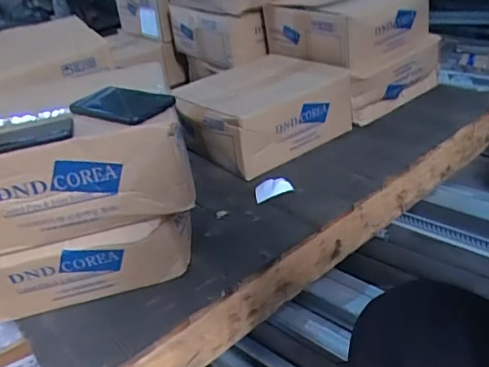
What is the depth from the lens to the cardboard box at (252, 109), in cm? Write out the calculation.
Edge pixels: (185, 142), (350, 84)
Actual span across the view ≈ 40.7 cm
Apparent span = √((350 − 185)² + (142 − 84)²) = 175 px
Focal length ≈ 480 px
Depth = focal length × actual span ÷ apparent span = 480 × 40.7 ÷ 175 = 111.6 cm
